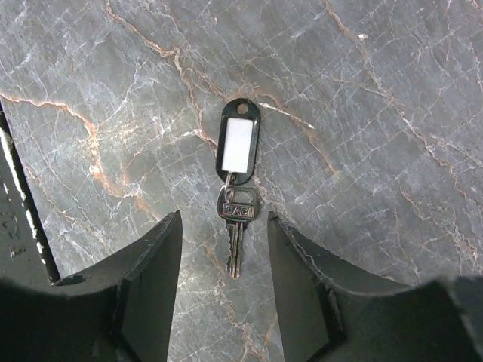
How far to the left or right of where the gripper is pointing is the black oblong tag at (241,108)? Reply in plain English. With respect to the gripper tips, the lateral displacement of the black oblong tag at (241,108) is 9 mm right.
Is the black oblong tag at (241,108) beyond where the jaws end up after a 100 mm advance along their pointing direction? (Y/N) N
